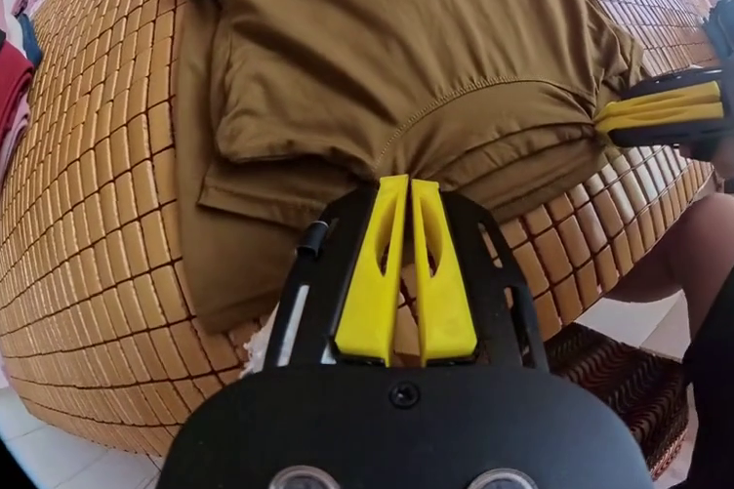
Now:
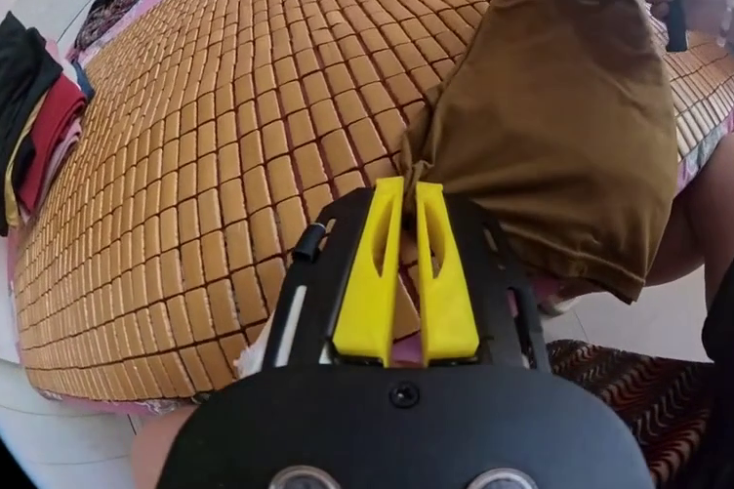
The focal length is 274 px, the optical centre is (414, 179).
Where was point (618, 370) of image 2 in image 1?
[589, 349]
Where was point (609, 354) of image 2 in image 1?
[579, 332]
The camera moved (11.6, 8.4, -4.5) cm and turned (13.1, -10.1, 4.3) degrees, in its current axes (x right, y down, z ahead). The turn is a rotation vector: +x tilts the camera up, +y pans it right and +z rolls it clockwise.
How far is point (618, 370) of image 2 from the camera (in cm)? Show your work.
Match in image 1: (589, 349)
Lens distortion: too large to triangulate
Depth ≈ 34.1 cm
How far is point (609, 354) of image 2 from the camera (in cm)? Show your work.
Match in image 1: (579, 332)
Lens distortion: too large to triangulate
Depth ≈ 41.3 cm
